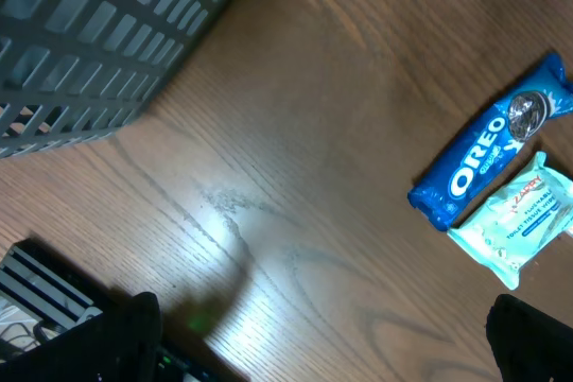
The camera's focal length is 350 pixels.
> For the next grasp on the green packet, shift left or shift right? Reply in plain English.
With respect to the fingers, the green packet is located on the right.
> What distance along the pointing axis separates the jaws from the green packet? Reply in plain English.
The fingertips would draw level with the green packet after a forward move of 21.4 cm.
